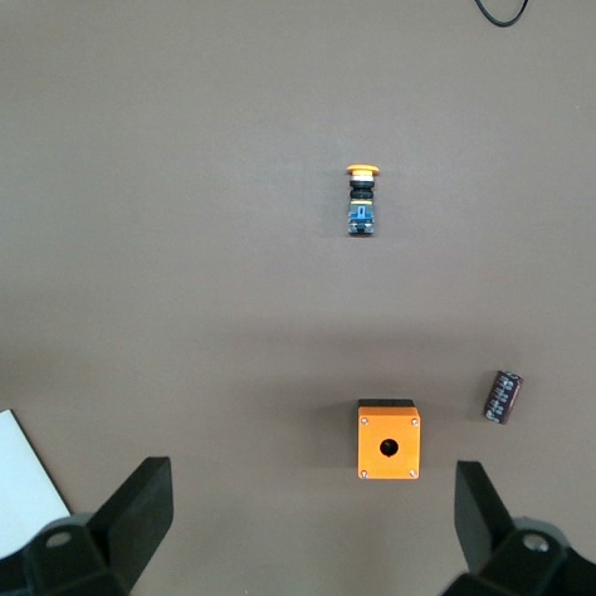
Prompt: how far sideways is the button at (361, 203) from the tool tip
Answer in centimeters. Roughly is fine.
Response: right by 3

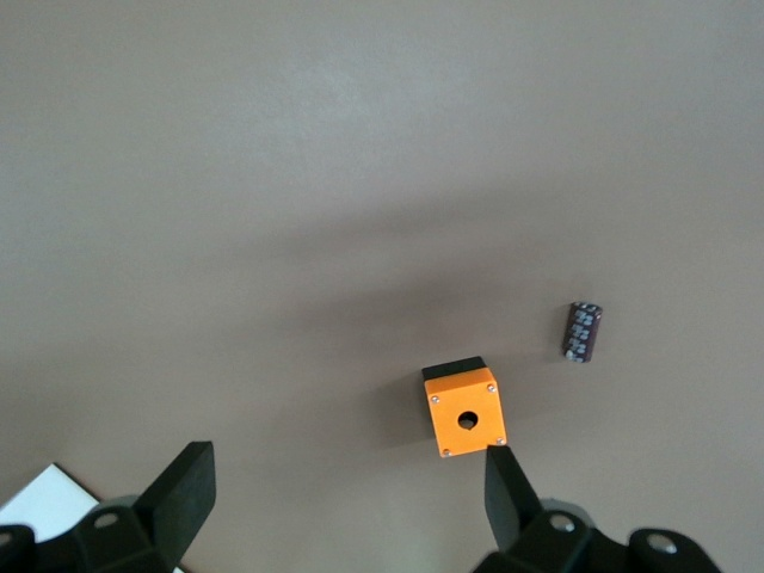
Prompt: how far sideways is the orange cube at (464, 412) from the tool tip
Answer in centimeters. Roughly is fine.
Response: right by 10

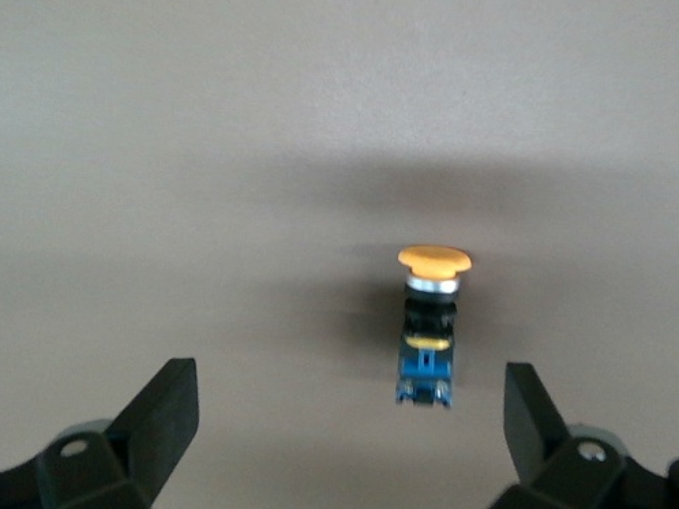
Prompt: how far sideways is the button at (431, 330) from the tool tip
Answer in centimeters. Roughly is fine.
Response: right by 3

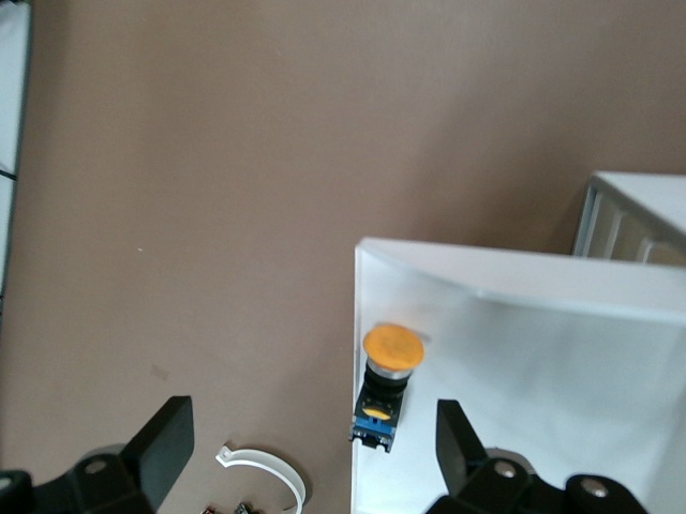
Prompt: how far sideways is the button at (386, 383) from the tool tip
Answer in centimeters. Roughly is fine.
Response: right by 4

